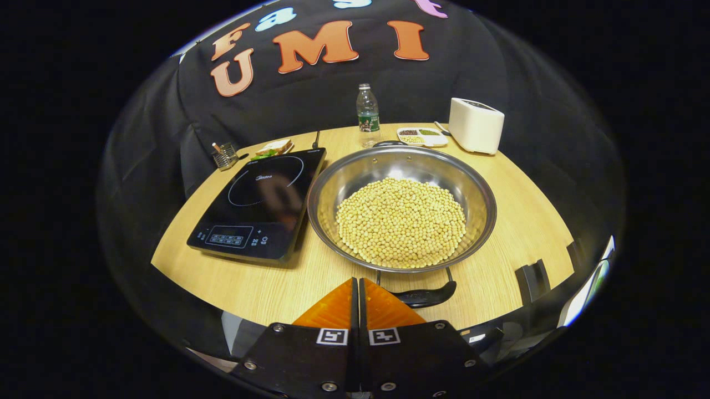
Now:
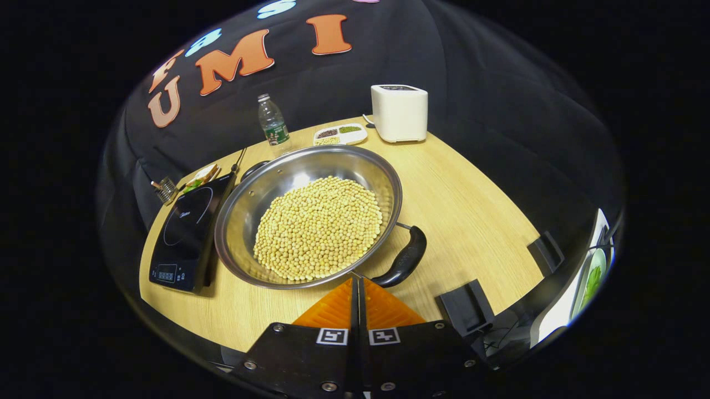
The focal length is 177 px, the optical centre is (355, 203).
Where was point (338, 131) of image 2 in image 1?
[418, 132]
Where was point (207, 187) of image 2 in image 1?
[291, 156]
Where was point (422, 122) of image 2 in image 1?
[497, 139]
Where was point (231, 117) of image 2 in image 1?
[307, 99]
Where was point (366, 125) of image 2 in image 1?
[441, 132]
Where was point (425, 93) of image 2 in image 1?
[502, 115]
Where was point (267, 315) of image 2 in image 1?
hidden
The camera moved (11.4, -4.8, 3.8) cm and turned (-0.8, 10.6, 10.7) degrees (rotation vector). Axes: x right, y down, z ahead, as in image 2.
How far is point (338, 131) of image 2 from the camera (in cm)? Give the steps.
Same point in image 1: (418, 132)
Lens distortion: too large to triangulate
Depth by eye ≈ 50.8 cm
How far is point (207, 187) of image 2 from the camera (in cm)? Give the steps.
Same point in image 1: (291, 156)
Lens distortion: too large to triangulate
Depth by eye ≈ 30.9 cm
